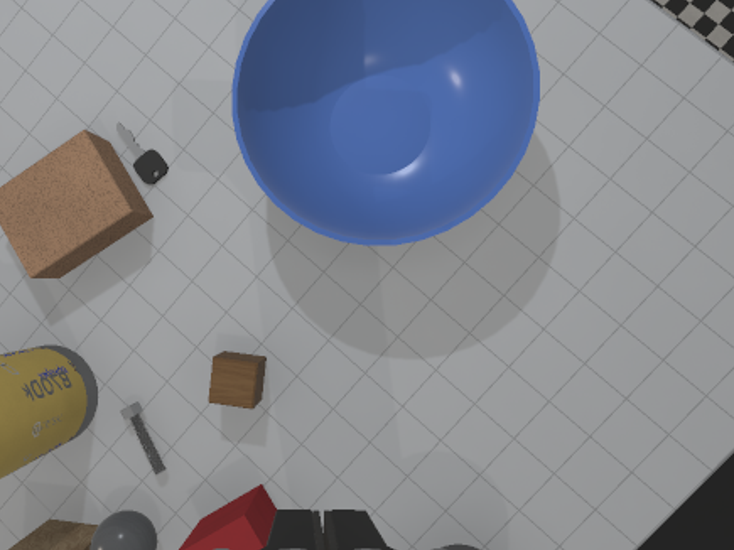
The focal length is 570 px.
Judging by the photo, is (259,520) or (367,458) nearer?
(259,520)

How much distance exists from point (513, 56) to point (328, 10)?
105mm

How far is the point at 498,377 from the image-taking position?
0.352 metres

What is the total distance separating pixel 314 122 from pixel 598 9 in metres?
0.178

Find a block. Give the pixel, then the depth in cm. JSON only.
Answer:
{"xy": [237, 380], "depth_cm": 32.7}

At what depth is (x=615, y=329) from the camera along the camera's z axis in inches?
13.80

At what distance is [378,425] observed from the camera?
353 mm

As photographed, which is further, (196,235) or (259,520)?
(196,235)

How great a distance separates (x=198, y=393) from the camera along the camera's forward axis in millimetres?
355

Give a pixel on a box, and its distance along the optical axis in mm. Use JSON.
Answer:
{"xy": [68, 206], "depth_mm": 322}

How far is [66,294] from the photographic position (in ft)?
1.170

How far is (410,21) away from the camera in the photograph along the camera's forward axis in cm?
33.0

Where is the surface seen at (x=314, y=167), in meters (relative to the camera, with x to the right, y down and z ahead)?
(-0.032, -0.065, 0.342)

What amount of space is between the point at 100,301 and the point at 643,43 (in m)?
0.368

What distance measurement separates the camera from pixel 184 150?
0.355 metres

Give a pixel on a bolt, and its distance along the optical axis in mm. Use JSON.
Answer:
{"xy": [144, 437], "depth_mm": 346}

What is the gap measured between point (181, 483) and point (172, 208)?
17.9 cm

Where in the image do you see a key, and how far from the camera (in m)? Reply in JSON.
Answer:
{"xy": [144, 159], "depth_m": 0.352}

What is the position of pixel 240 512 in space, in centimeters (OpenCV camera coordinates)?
(-7.3, 13.6, 31.8)

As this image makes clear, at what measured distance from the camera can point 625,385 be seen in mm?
350

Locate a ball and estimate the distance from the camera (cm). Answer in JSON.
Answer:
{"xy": [124, 544], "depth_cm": 31.9}

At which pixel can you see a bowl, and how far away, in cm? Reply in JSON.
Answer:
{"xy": [385, 100], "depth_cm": 34.8}
